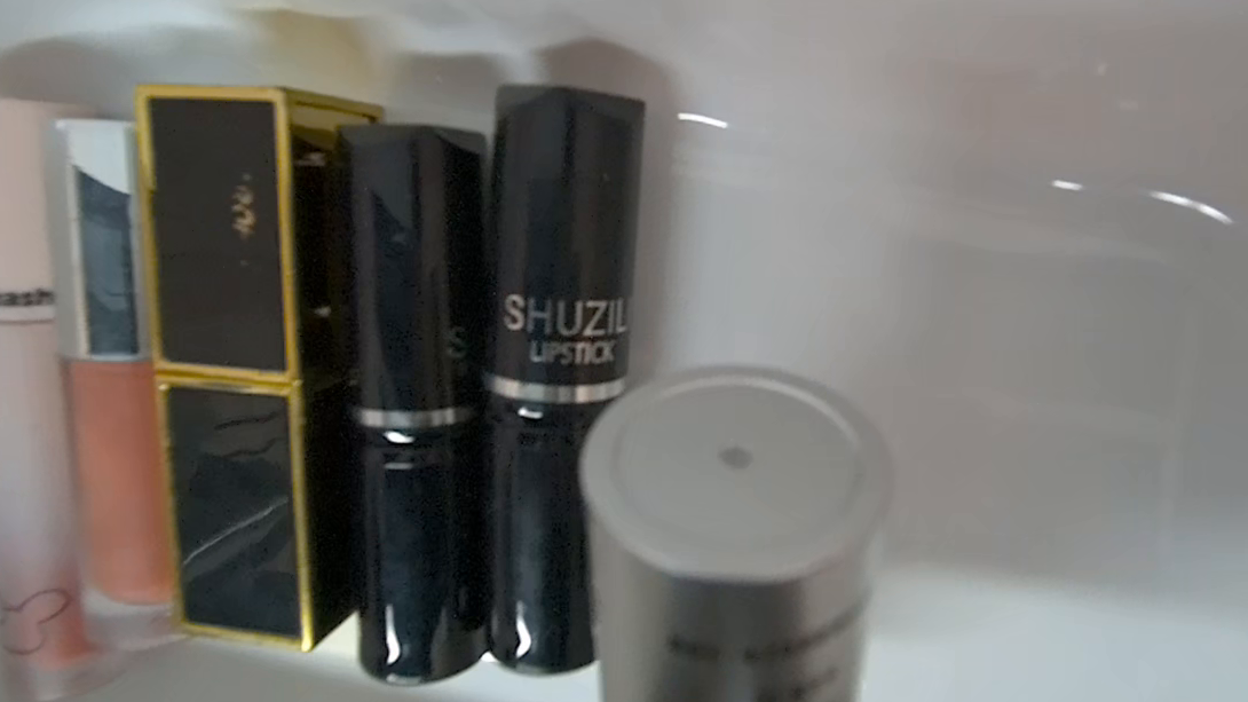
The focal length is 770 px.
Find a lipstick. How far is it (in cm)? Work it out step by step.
Location: (569, 133)
Endpoints: (538, 672), (571, 88)
Size in the image = sqrt((571 - 538)^2 + (672 - 88)^2) = 585 px
Actual size ≈ 7.6 cm
Depth = focal length * actual size / size in the image = 770 * 7.6 / 585 = 10.0 cm
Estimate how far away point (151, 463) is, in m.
0.119
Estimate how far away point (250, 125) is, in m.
0.101
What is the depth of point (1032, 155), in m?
0.104
